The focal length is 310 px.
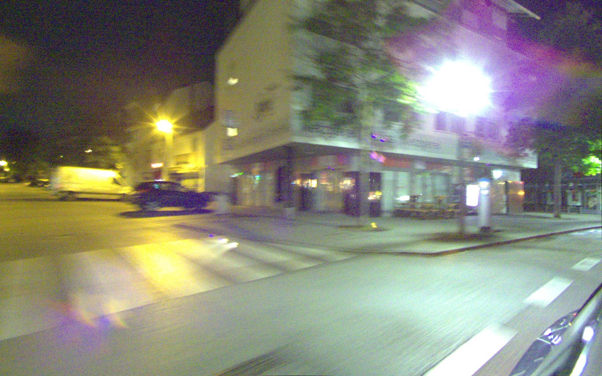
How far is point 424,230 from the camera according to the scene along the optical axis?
33.5 ft

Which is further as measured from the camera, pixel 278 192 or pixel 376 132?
pixel 278 192

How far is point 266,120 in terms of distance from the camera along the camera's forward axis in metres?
14.8

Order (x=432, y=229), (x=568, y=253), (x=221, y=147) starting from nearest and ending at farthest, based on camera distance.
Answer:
(x=568, y=253)
(x=432, y=229)
(x=221, y=147)

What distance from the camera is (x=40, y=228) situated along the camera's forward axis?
9.73 metres

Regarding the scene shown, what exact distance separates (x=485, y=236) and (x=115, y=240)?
10.2 meters

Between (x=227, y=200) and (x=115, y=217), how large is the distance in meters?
14.7

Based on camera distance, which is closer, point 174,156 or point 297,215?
point 297,215

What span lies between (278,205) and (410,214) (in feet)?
25.3

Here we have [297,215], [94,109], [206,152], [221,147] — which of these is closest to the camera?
[297,215]

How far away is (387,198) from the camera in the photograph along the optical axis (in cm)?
1657

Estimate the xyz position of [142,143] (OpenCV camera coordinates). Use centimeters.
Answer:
(-1873, -477, 3771)

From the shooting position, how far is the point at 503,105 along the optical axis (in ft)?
66.6

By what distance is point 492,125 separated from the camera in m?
20.8

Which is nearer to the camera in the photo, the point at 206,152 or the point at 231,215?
the point at 231,215

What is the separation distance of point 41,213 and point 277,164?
38.9ft

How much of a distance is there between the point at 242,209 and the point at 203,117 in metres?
14.8

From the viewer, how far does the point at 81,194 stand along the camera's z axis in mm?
24531

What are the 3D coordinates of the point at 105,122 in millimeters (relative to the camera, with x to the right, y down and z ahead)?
(-17818, -5496, 28931)

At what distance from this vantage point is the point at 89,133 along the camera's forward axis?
27089mm

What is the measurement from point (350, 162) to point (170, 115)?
28.1 m

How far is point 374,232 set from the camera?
9580 mm

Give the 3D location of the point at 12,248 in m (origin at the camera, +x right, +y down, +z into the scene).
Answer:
(-6.32, 1.38, 6.91)
